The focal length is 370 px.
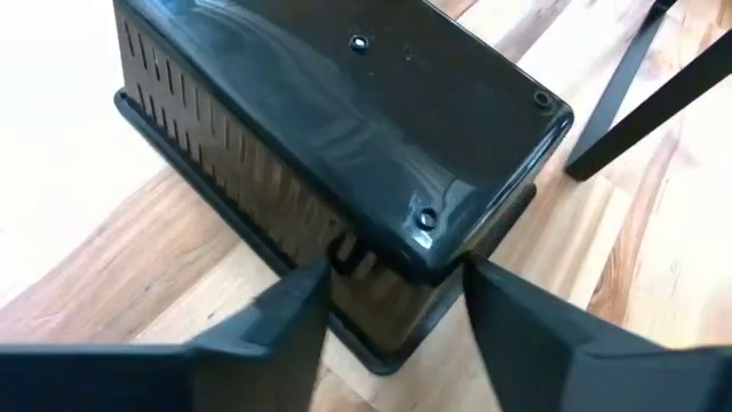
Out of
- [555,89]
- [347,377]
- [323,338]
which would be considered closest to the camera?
[323,338]

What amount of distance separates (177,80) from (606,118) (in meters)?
0.221

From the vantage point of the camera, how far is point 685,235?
18.6cm

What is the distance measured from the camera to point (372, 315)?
0.104 meters

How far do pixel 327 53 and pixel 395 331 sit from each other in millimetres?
80

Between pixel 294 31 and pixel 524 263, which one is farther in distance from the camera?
pixel 524 263

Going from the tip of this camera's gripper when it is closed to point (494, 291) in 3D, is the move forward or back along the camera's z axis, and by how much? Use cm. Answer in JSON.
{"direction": "back", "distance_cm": 2.7}

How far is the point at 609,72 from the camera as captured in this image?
237mm

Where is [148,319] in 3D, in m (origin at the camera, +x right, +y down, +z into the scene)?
(-0.070, 0.035, 0.116)

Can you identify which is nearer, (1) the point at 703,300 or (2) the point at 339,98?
(2) the point at 339,98

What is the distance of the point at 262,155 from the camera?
9.6 cm

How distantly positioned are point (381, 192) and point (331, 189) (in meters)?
0.012

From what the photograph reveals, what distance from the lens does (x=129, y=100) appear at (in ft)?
0.461

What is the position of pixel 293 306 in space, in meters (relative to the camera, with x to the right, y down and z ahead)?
(-0.014, 0.019, 0.071)

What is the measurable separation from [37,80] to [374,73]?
141 mm

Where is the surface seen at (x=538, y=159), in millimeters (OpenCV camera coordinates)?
(47, -14, 101)

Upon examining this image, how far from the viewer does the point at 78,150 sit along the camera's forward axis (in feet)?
0.447

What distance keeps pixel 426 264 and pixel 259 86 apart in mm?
61

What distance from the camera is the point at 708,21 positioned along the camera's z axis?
30.0 cm

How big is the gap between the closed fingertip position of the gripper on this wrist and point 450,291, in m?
0.034

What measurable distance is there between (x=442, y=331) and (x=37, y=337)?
0.128 meters

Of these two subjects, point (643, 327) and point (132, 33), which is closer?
point (132, 33)

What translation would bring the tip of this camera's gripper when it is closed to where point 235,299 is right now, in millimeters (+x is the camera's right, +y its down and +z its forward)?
(-55, 11, 15)

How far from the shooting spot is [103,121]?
5.66 inches

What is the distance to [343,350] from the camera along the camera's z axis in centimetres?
12.5

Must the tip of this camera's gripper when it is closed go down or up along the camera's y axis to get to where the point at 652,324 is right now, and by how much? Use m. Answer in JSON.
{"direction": "down", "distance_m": 0.031}

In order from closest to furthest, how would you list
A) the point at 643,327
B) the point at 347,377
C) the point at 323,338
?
1. the point at 323,338
2. the point at 347,377
3. the point at 643,327
